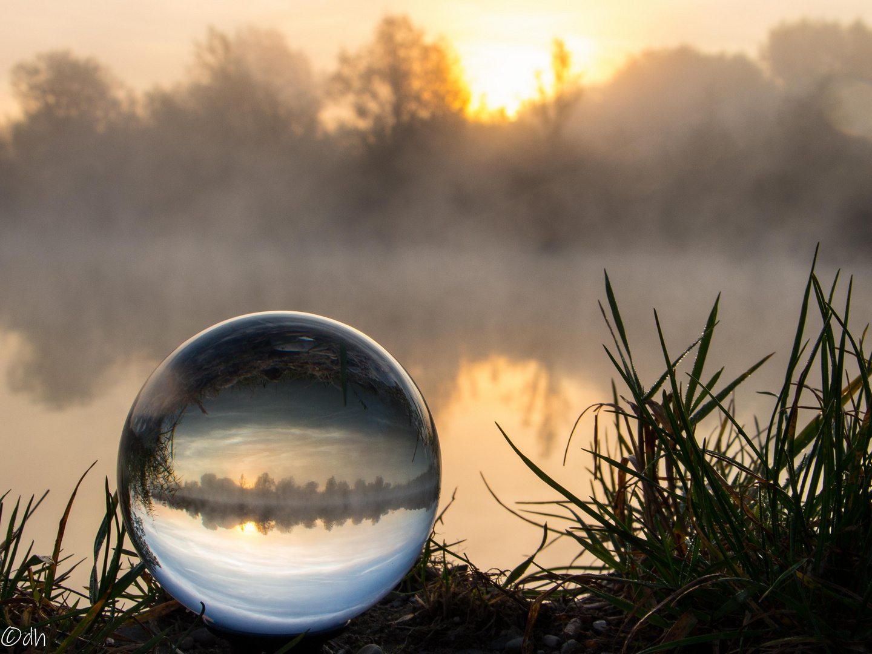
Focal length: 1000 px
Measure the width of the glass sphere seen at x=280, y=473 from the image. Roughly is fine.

roughly 80 millimeters

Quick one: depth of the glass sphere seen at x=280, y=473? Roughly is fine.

roughly 232 millimeters

